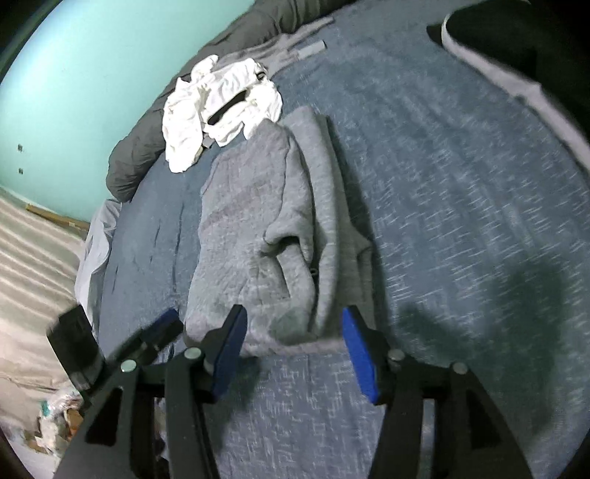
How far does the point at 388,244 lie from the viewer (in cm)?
18.5

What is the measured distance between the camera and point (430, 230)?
0.533 feet

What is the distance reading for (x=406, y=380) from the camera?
6.1cm

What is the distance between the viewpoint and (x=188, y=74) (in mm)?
647

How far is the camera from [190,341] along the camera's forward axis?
0.214 meters

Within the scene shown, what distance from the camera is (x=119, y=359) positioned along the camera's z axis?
18.2cm

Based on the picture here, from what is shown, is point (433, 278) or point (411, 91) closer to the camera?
point (433, 278)

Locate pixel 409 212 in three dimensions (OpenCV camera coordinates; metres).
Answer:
(0.102, -0.036, 0.179)

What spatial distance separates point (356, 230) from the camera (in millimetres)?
210

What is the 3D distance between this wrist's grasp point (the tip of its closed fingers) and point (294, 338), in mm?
33

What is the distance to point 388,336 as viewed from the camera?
0.160m

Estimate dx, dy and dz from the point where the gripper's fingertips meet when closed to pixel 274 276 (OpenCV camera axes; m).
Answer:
(-0.017, -0.017, 0.053)

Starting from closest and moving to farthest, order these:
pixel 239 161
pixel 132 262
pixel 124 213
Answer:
1. pixel 239 161
2. pixel 132 262
3. pixel 124 213

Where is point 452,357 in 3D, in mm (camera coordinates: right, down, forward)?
(114, 75, 121)

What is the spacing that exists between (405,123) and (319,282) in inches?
8.03

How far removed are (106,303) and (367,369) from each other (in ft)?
3.962

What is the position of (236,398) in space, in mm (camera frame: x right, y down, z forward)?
(-71, 180, 233)

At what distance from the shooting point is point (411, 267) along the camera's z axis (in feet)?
0.543

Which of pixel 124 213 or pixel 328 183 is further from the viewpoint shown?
pixel 124 213

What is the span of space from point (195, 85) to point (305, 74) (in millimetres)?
373

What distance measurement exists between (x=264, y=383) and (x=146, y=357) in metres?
0.126

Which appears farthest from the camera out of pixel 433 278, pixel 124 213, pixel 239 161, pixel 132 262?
pixel 124 213

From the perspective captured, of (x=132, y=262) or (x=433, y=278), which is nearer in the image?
(x=433, y=278)

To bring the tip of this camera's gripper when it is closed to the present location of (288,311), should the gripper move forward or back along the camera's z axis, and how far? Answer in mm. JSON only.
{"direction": "forward", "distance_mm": 33}

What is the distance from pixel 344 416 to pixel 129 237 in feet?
3.266

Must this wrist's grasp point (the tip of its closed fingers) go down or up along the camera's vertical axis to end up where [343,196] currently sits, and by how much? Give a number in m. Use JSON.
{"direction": "up", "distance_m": 0.088}

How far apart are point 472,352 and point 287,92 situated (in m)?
0.507
